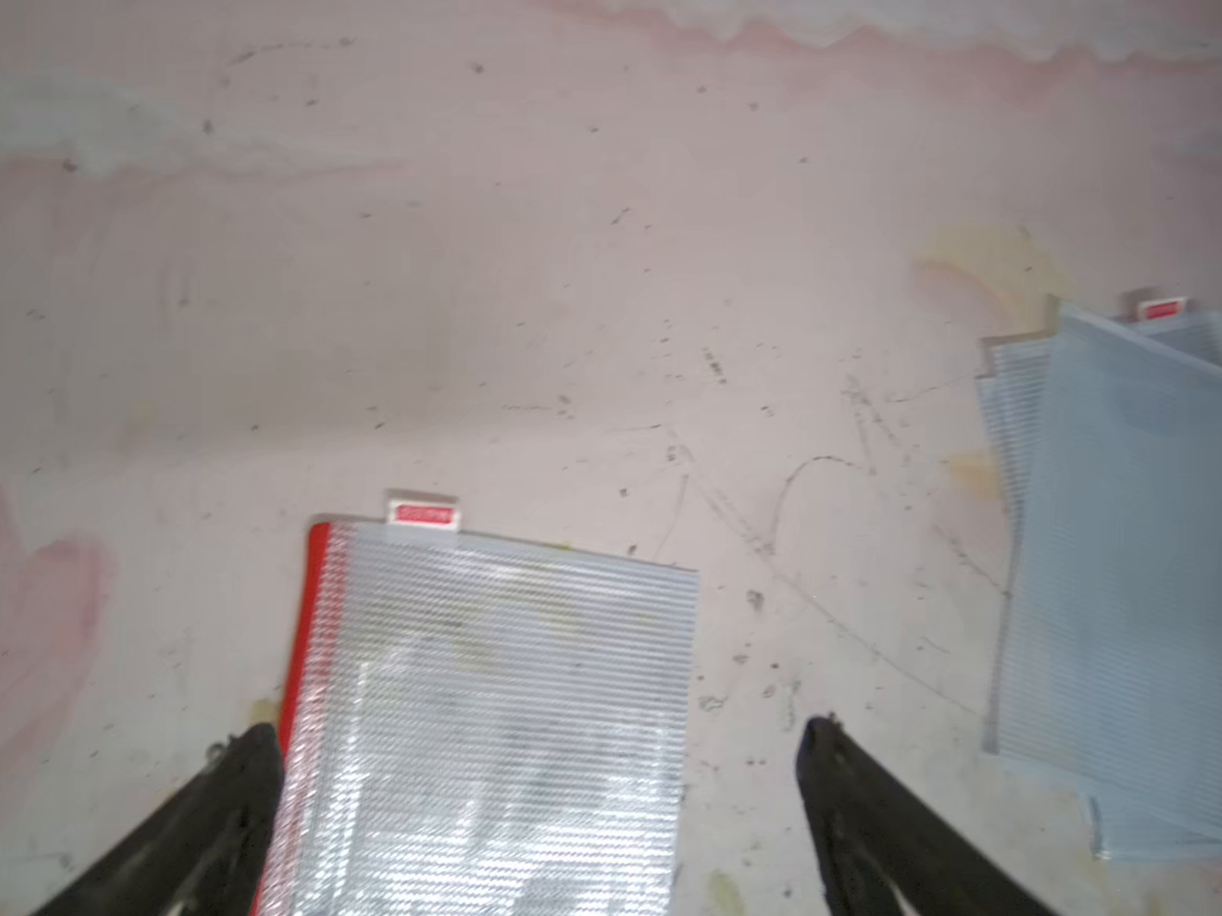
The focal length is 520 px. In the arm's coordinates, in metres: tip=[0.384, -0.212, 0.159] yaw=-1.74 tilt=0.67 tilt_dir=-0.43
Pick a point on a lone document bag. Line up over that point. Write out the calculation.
Lone document bag: pixel (491, 688)
Spot straight below the gripper: (478, 639)
Offset right in the image ~ 0.005 m
Offset up in the image ~ -0.019 m
Image right, in the arm's axes = (cos(yaw), sin(yaw)) = (cos(-1.74), sin(-1.74)) = (-0.168, -0.986)
Image up, in the arm's axes = (-sin(yaw), cos(yaw)) = (0.986, -0.168)
Move = offset right * image right + offset up * image up = 0.005 * (-0.168, -0.986) + (-0.019) * (0.986, -0.168) = (-0.020, -0.002) m
Target = tip + move = (0.384, -0.212) + (-0.020, -0.002) = (0.364, -0.214) m
Length of the move = sqrt((-0.020)**2 + (-0.002)**2) = 0.02010 m
Lined up to begin with (within 0.02 m)? 0.02010 >= 0.02, so no
